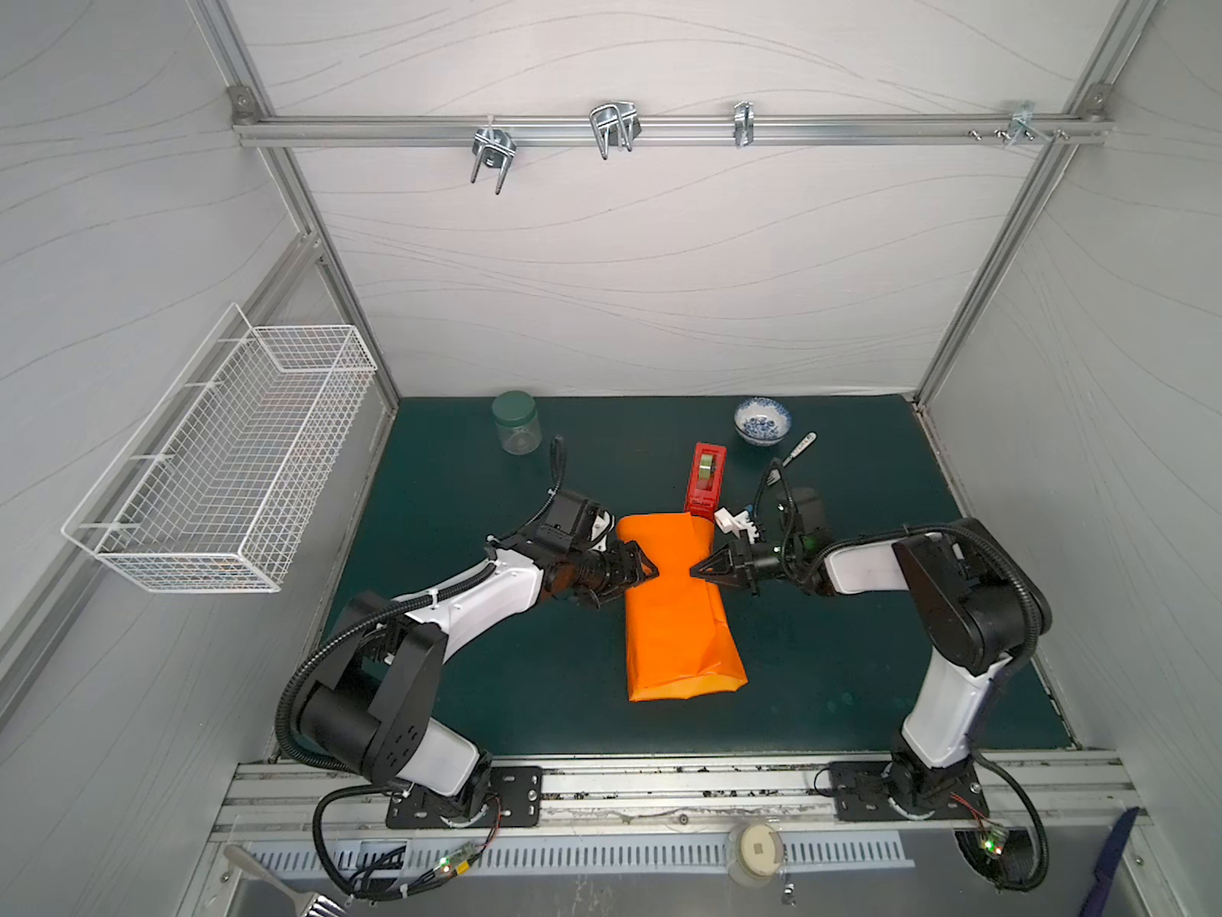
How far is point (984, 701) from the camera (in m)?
0.578
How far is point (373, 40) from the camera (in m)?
0.770
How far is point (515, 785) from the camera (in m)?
0.757
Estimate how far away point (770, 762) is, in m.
0.788
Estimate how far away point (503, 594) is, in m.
0.579
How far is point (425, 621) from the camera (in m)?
0.477
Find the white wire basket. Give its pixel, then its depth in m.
(224, 485), 0.699 m
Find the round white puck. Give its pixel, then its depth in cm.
(754, 854), 62.0 cm
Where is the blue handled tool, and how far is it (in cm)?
(1104, 876), 69.7 cm
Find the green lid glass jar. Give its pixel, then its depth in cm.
(515, 415), 107.8 cm
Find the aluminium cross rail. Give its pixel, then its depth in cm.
(992, 124), 81.6 cm
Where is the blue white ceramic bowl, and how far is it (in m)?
(761, 423), 1.186 m
